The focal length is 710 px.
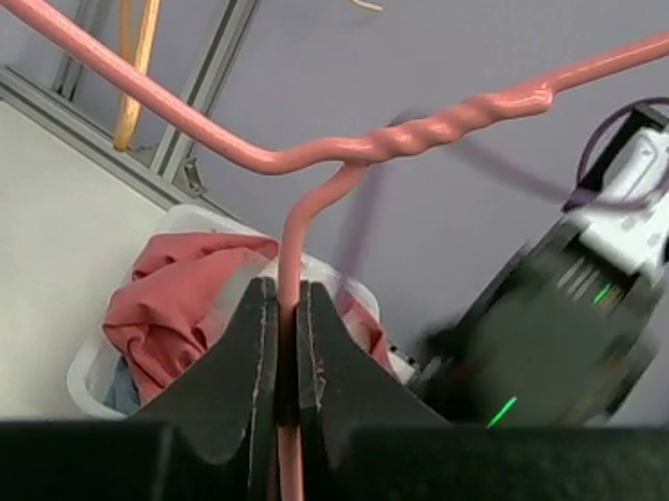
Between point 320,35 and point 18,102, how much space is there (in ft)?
1.51

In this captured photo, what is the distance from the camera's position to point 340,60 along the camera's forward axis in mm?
926

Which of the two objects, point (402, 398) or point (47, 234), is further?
point (47, 234)

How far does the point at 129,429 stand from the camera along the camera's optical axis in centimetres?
4.2

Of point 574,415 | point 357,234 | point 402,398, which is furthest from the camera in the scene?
point 357,234

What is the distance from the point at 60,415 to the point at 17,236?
257mm

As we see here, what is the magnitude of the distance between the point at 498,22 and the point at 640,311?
0.64m

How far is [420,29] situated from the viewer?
876 millimetres

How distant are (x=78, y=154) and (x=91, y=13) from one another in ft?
0.83

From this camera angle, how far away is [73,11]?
3.502ft

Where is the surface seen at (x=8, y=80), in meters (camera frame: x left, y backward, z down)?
(0.482, -1.002, -0.251)

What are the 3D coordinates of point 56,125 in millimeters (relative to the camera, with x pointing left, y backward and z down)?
(405, -1000, -182)

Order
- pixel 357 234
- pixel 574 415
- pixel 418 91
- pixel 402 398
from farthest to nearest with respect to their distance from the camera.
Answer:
pixel 357 234 > pixel 418 91 > pixel 574 415 > pixel 402 398

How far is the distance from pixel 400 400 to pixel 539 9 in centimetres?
82.3

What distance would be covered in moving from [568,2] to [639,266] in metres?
0.61

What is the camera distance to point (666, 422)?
955 millimetres

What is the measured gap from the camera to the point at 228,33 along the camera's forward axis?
0.86 meters

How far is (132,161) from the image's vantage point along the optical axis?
38.73 inches

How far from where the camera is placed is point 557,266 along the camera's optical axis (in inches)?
11.31

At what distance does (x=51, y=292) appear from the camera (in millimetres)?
747

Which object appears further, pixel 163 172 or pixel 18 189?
pixel 163 172

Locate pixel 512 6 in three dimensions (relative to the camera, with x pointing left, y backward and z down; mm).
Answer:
(-211, -829, -290)

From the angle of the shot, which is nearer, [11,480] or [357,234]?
[11,480]
